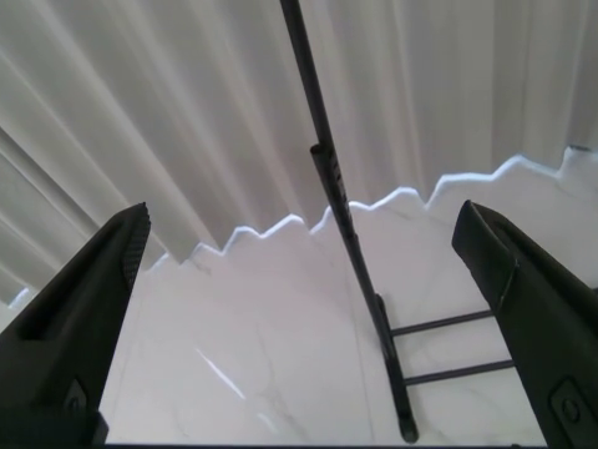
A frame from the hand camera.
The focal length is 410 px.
Q: How far from the spot at pixel (25, 218) is the spot at pixel (81, 76), in cm?
A: 61.4 centimeters
Q: Measure the spot at pixel (118, 95) to the spot at pixel (67, 243), straight line. (in cm)
A: 68.8 centimeters
Q: If you measured from the camera, would the spot at pixel (67, 243) or the spot at pixel (118, 95) be closer?
A: the spot at pixel (118, 95)
Q: What depth would a depth sensor at the camera report for the spot at pixel (416, 69), in cm?
A: 114.6 centimeters
Q: Would you say the spot at pixel (11, 89) or the spot at pixel (272, 258) is farther from the camera?
A: the spot at pixel (272, 258)
